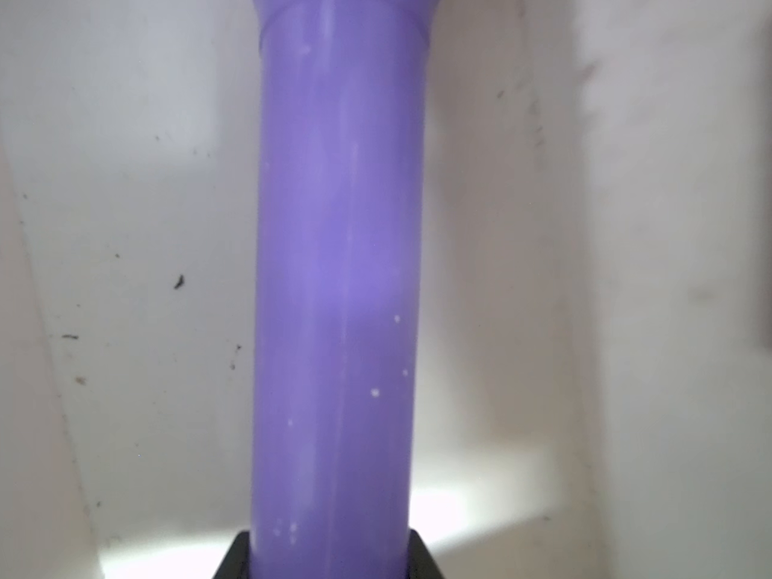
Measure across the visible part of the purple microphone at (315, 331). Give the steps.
Actual size ~ 3.1 cm
Edges: (255, 331), (417, 331)
Size in pixels = 417 - 255 = 162 px
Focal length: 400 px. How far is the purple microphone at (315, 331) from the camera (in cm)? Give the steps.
Distance from the camera = focal length * actual size / size in pixels = 400 * 3.1 / 162 = 7.7 cm
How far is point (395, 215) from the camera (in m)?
0.074
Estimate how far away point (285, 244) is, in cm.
7.3
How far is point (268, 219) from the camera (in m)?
0.076
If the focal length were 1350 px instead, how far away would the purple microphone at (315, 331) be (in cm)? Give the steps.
Distance from the camera = focal length * actual size / size in pixels = 1350 * 3.1 / 162 = 25.8 cm
